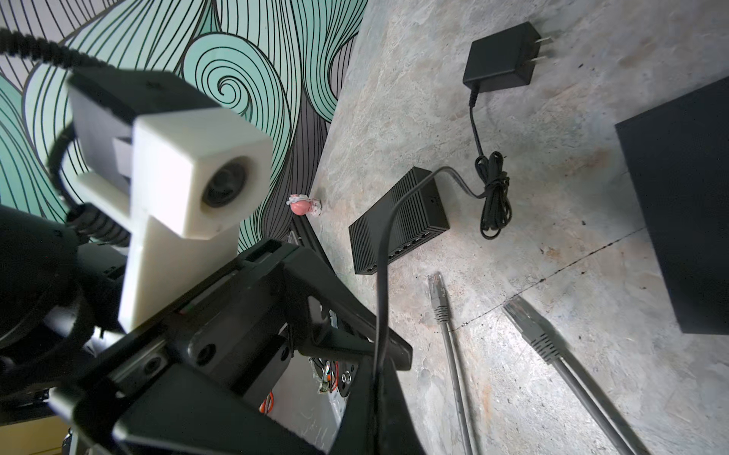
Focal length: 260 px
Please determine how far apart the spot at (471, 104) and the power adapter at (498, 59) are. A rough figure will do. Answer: Roughly 4 cm in a straight line.
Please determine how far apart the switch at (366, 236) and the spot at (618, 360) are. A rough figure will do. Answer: Roughly 24 cm in a straight line.
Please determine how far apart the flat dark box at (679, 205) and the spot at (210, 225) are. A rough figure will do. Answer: Roughly 20 cm in a straight line.
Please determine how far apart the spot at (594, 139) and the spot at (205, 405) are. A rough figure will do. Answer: Roughly 24 cm in a straight line.
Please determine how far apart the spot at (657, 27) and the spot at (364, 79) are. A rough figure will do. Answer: Roughly 35 cm in a straight line.
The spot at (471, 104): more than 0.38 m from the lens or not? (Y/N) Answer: N
